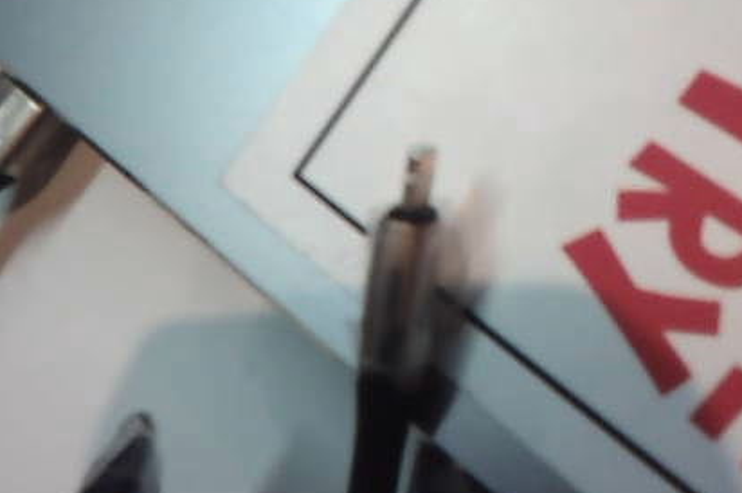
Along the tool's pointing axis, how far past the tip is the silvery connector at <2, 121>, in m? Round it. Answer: 0.05
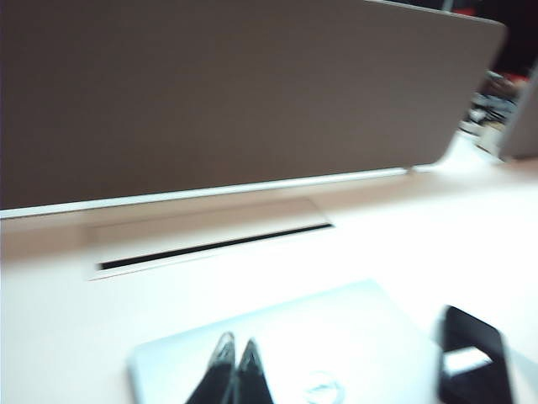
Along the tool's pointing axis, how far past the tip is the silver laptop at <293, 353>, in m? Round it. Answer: 0.21
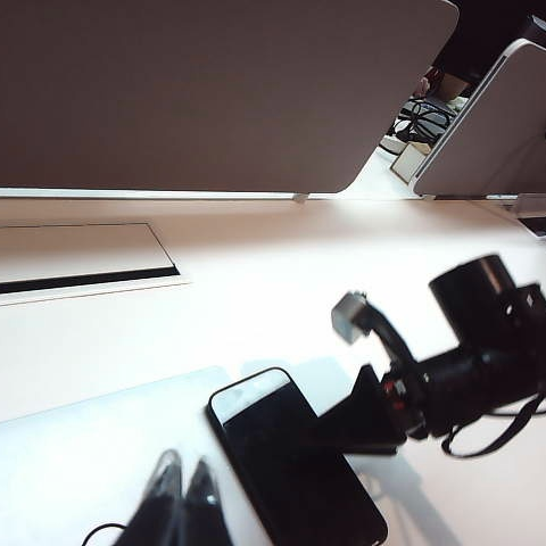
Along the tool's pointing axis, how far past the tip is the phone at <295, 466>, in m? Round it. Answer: 0.24
